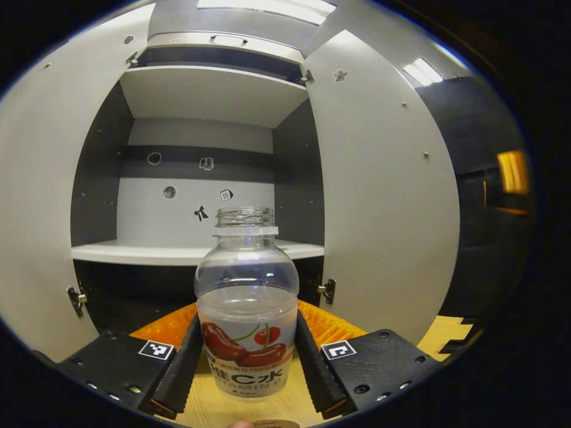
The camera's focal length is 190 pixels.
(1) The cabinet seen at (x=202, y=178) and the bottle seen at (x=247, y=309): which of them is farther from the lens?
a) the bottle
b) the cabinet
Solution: b)
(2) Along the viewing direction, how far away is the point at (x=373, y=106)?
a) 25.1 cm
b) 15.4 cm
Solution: a)
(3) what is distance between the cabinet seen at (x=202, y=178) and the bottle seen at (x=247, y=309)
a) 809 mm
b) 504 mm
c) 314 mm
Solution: b)
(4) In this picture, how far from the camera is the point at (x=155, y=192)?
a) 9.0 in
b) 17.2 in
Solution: b)
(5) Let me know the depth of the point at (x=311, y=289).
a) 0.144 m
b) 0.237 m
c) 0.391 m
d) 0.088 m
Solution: c)
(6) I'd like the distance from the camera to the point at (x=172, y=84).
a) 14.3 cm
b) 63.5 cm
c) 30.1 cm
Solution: c)
